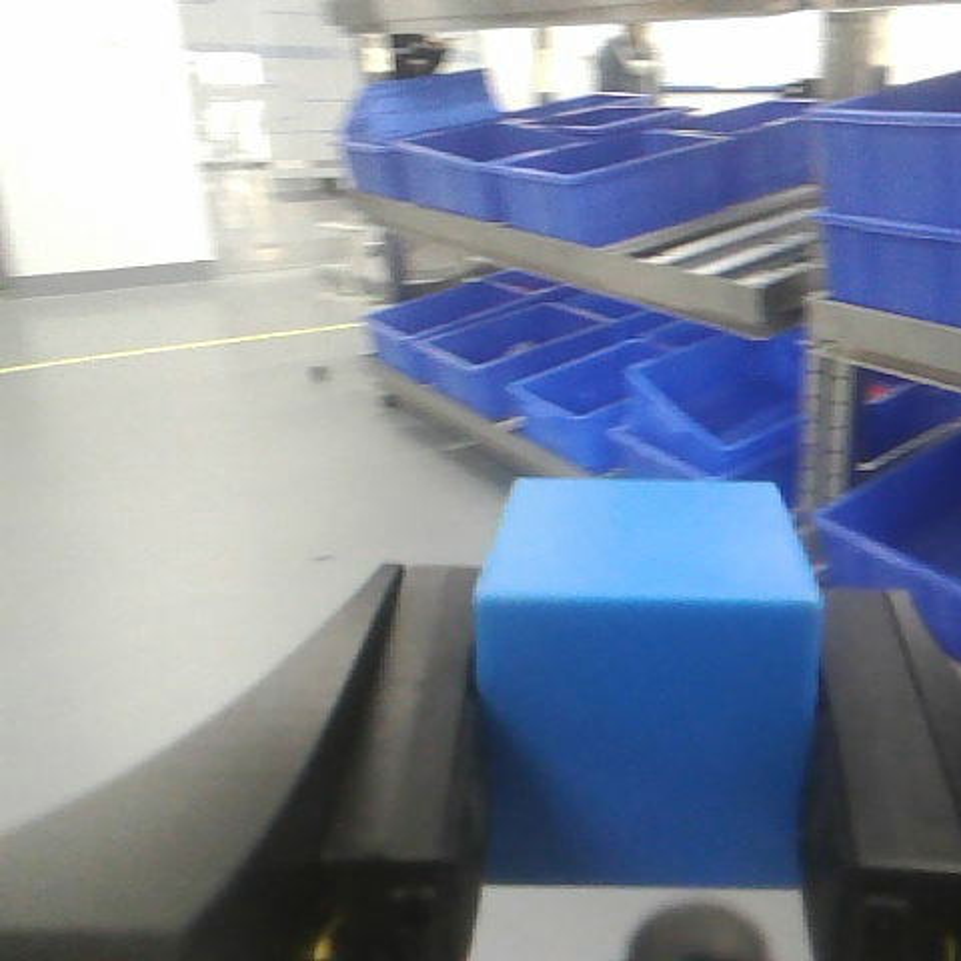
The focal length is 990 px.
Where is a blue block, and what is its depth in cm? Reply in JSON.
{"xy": [651, 609], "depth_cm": 9.1}
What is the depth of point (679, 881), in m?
0.106
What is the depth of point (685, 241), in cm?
196.9
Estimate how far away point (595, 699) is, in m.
0.095
